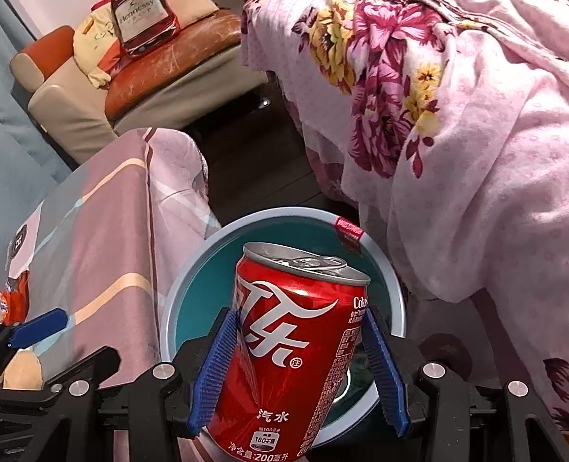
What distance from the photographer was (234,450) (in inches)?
3.93

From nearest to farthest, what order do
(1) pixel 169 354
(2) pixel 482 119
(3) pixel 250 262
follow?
1. (3) pixel 250 262
2. (2) pixel 482 119
3. (1) pixel 169 354

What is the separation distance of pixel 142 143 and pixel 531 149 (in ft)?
1.629

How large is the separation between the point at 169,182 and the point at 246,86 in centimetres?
81.0

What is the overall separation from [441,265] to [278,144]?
1.022 m

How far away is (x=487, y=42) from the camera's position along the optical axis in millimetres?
152

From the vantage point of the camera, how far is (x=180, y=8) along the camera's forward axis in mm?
1040

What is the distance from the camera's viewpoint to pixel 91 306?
0.261 m

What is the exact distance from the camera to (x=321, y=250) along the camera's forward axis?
1.071 feet

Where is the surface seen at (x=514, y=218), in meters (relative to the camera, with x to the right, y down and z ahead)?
(0.133, -0.008, 0.135)

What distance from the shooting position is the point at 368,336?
10.4 centimetres

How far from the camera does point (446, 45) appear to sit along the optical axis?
0.540 ft

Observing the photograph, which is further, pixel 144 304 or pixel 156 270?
pixel 156 270

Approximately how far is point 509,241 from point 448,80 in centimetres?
11.3

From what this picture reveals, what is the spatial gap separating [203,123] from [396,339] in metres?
1.338

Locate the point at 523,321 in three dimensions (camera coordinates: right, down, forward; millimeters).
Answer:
(151, 56, 137)

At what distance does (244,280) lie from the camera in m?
0.107

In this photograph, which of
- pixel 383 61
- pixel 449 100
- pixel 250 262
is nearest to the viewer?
pixel 250 262

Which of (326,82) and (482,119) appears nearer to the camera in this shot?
(482,119)

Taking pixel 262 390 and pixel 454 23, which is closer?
pixel 262 390

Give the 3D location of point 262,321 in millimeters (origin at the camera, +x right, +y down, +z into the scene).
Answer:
(-8, 31, 100)

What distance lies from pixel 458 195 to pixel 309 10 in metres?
0.319

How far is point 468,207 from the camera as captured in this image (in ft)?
0.533
